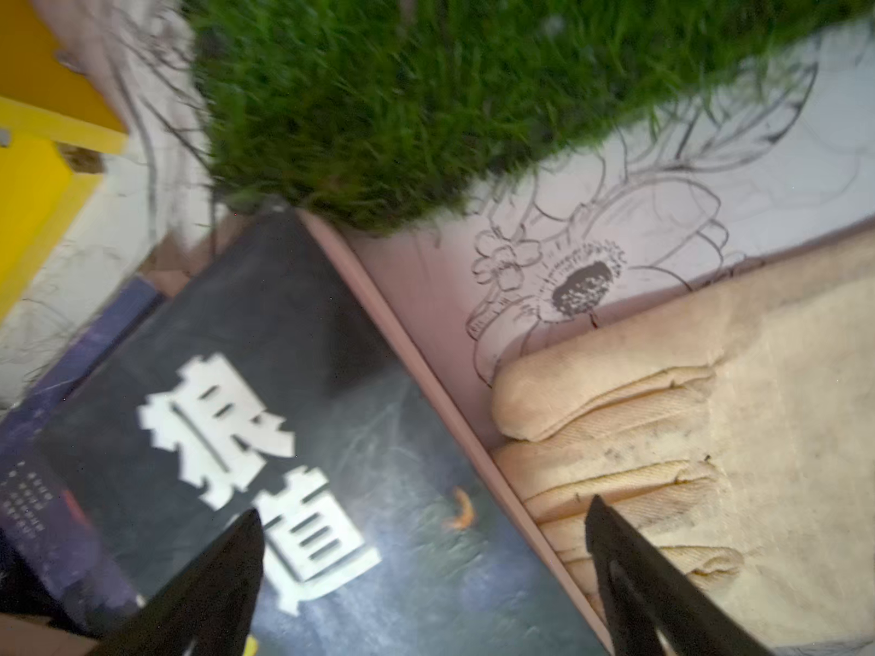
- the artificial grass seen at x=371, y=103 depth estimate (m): 0.130
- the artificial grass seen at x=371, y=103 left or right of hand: left
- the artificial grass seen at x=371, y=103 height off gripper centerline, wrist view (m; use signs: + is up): +0.094
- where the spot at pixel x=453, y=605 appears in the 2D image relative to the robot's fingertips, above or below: below
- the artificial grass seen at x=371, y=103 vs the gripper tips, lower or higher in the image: higher
